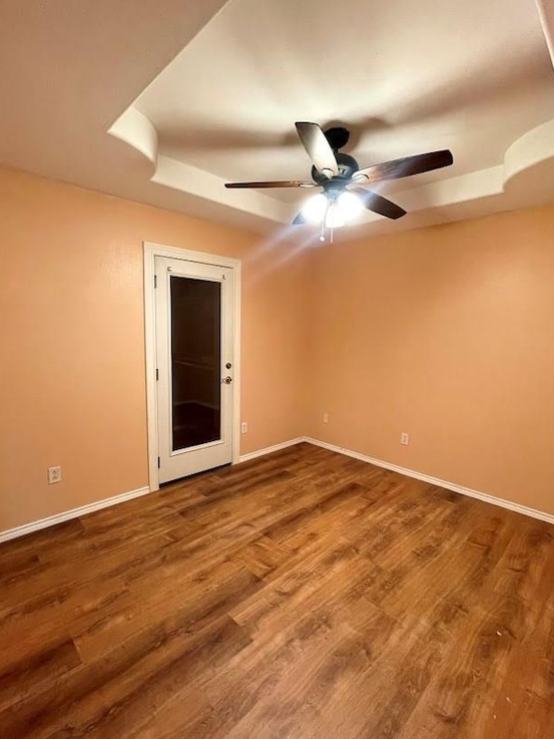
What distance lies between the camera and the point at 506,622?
172 centimetres

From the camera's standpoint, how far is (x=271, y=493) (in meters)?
3.03

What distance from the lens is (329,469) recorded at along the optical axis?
3.55 metres

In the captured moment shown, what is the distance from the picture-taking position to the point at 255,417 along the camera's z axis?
383 centimetres

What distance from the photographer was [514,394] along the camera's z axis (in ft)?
9.04

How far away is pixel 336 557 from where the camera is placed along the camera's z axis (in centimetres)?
222

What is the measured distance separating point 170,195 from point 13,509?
2.44 metres

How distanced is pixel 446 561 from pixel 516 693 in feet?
2.67

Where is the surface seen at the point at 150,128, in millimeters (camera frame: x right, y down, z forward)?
(-729, -1394, 2056)

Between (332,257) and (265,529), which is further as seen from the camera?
(332,257)

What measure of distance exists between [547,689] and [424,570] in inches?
29.2

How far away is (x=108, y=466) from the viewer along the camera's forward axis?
2795mm

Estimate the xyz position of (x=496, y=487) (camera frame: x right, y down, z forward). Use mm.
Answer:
(1869, 1008, 2892)

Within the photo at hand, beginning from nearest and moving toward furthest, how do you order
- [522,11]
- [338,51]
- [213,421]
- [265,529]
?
[522,11]
[338,51]
[265,529]
[213,421]

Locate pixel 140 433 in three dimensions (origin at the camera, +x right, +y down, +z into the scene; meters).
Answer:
(-1.14, 0.54, 2.95)

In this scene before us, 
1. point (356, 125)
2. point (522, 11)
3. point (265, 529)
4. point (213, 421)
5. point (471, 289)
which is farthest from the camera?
point (213, 421)

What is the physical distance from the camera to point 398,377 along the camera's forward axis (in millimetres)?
3485

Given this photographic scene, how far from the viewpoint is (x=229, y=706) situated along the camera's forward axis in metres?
1.34

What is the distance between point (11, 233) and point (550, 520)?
14.1ft

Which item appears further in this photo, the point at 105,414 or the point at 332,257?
the point at 332,257

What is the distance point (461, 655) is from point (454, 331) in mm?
2353

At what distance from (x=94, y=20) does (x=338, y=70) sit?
101 cm

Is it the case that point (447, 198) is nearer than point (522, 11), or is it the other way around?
point (522, 11)
